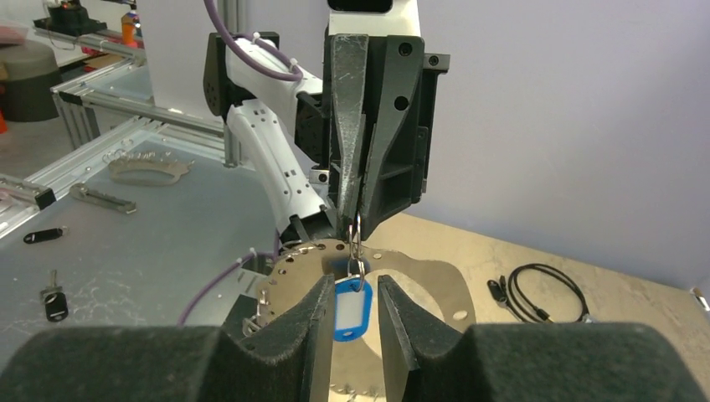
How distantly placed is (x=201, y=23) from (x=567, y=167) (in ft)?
2.638

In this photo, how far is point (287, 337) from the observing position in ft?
0.251

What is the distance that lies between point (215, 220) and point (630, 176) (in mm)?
776

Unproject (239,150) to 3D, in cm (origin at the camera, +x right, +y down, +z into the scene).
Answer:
(-26.8, -12.1, 79.2)

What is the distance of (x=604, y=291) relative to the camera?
706 mm

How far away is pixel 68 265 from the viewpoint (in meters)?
0.539

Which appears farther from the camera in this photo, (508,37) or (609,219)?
(609,219)

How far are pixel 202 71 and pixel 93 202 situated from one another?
37.0cm

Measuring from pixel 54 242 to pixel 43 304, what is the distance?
122mm

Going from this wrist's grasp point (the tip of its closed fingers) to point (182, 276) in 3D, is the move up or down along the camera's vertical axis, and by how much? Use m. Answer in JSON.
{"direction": "down", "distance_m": 0.083}

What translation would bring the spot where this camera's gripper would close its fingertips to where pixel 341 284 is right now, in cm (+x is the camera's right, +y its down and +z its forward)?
(-0.7, 0.8, 1.1)

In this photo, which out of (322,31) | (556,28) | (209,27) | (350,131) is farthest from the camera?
(209,27)

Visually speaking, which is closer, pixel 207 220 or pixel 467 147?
pixel 207 220

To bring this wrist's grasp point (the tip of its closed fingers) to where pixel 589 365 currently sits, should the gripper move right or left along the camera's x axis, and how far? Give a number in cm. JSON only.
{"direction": "right", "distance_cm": 2.2}

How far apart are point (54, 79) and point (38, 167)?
0.608m

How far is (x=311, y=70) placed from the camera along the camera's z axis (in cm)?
68.4

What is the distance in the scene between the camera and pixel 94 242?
1.894ft

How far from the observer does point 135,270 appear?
550 mm

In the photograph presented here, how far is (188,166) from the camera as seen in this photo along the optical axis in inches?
30.02

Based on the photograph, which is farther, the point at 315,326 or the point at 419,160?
the point at 419,160

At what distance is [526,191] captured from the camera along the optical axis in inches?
28.81

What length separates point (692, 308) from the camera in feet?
2.350

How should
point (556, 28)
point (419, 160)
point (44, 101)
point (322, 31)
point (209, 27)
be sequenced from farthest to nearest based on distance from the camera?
1. point (44, 101)
2. point (209, 27)
3. point (322, 31)
4. point (556, 28)
5. point (419, 160)

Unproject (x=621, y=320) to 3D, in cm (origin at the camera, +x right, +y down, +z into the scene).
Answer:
(47.4, 20.9, 65.6)

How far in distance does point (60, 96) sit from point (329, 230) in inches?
40.53

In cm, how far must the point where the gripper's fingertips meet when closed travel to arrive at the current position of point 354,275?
1.4

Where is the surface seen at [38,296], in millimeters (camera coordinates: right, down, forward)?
(-445, 124, 493)
